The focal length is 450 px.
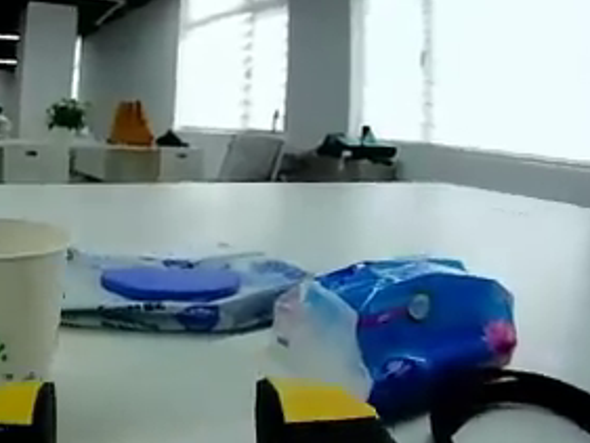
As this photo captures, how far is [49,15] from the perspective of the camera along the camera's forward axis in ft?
12.832

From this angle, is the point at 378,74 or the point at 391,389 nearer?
the point at 391,389

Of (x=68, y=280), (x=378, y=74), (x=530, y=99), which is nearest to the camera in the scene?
(x=68, y=280)

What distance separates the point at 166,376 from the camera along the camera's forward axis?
0.229 meters

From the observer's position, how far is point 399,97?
103.54 inches

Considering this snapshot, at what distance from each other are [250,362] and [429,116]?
2488 millimetres

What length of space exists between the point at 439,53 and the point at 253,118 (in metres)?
1.736

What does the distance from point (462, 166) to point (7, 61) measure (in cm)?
459.5

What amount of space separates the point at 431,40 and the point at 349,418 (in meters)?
2.709

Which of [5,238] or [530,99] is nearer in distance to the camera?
[5,238]

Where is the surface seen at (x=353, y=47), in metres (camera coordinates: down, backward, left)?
(-1.120, -2.781, -0.435)

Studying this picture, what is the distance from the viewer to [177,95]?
436.8 cm

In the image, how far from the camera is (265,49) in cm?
347.9

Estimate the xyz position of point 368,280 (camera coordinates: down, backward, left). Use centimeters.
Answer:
(3.2, -24.1, -4.1)

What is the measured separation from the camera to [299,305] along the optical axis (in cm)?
25.7

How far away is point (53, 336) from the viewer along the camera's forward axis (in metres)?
0.168

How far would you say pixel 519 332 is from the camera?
33.7 centimetres

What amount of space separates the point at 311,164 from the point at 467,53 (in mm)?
1141

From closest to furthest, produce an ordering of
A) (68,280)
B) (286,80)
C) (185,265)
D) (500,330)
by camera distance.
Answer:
(500,330), (68,280), (185,265), (286,80)

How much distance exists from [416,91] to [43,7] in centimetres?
396.6

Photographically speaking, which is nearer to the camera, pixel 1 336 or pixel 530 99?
pixel 1 336

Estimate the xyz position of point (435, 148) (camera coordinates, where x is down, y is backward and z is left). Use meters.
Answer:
(-0.391, -2.448, -0.824)

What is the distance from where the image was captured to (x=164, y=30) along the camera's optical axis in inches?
173.16
